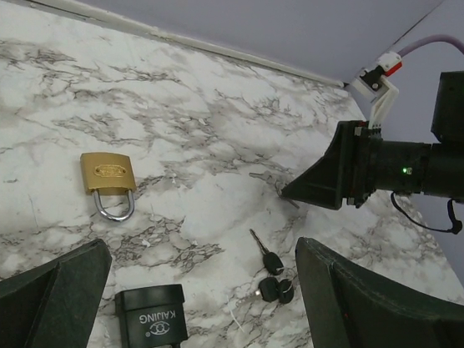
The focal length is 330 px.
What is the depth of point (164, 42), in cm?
49.5
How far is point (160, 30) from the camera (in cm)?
50.7
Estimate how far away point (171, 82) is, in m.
0.45
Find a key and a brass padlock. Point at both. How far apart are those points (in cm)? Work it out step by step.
Key: pixel (273, 263), depth ≈ 38.8 cm
Brass padlock: pixel (108, 171), depth ≈ 31.3 cm
Gap in the image plane ≈ 19.9 cm
Depth gap = 38.8 - 31.3 = 7.5 cm
Total distance = sqrt(gap in the image plane^2 + depth gap^2) = sqrt(19.9^2 + 7.5^2) = 21.3 cm
